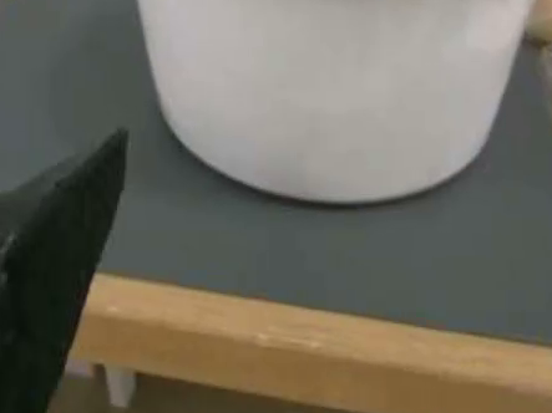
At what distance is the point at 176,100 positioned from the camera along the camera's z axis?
0.30m

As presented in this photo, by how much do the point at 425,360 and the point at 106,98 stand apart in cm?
21.9

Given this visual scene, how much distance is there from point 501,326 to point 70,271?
0.18 metres

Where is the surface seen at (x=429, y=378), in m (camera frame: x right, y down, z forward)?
(0.058, 0.048, 0.225)

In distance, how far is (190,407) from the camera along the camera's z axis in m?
1.23

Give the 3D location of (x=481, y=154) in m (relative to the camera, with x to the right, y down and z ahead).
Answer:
(0.112, -0.021, 0.321)

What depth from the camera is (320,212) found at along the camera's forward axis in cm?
28.4

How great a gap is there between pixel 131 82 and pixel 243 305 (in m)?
0.17

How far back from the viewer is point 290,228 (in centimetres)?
27.7

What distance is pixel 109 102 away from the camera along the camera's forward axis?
35.0cm

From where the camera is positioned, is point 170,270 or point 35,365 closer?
point 35,365

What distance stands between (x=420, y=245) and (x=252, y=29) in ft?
0.34

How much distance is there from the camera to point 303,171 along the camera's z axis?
0.28m

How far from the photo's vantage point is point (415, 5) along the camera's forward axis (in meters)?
0.23

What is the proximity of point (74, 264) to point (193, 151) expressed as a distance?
8.05 inches

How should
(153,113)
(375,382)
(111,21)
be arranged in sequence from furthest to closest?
(111,21) → (153,113) → (375,382)

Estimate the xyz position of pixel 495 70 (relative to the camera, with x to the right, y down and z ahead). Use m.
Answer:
(0.104, -0.048, 0.276)

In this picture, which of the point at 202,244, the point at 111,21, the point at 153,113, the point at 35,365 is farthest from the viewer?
the point at 111,21

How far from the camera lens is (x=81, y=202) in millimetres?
106

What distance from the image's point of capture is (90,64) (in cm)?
38.4

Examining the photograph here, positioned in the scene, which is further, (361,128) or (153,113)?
(153,113)

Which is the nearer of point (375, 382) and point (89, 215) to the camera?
point (89, 215)

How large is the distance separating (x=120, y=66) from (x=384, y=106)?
0.19 m
